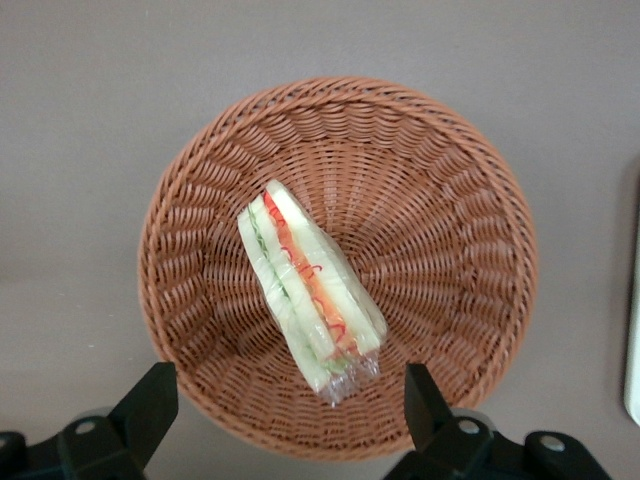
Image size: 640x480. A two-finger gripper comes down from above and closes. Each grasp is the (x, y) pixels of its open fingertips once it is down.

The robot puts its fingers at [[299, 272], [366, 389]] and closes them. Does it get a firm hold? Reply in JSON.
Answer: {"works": false, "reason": "slips"}

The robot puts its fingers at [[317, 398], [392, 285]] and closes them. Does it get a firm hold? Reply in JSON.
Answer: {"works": true}

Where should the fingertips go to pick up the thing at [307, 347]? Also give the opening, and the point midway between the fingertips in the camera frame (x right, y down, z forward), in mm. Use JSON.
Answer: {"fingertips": [[269, 349], [392, 298]], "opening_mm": 83, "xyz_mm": [4, 49, 240]}

